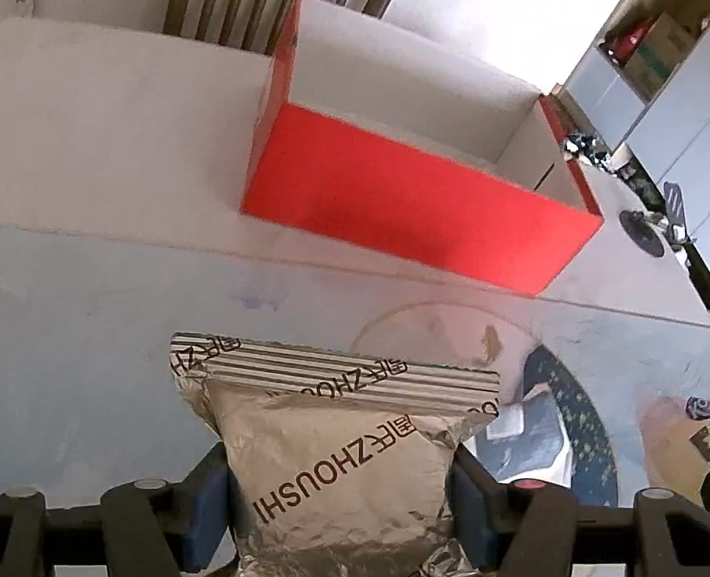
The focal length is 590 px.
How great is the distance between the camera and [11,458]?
264 mm

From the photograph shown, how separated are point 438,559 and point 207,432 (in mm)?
225

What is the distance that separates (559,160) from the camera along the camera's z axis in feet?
1.74

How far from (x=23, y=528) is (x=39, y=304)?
0.29m

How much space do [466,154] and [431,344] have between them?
0.29 meters

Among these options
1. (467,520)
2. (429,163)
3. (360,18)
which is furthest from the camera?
(360,18)

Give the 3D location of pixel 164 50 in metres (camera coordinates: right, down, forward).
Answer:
(-0.198, -0.251, 0.557)

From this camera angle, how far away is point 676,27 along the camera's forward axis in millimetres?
2353

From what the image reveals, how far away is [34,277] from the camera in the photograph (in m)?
0.34

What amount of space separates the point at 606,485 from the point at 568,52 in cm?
128.1

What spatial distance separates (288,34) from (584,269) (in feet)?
1.26

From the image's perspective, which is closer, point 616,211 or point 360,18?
point 360,18

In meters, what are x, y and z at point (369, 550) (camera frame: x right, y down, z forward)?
(0.003, 0.059, 0.124)

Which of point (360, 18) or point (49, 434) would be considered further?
point (360, 18)

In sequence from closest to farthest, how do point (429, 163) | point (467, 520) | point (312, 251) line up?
point (467, 520)
point (429, 163)
point (312, 251)

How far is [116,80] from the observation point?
497mm

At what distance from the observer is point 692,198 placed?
2.29 metres

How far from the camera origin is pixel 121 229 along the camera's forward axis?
1.282 feet

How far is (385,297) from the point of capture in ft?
1.48

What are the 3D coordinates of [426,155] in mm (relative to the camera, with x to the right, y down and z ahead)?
(50, -93, 400)

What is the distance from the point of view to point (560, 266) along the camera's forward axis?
496 millimetres

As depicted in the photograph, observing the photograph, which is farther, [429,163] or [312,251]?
[312,251]

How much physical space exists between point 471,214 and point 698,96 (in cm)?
245.7
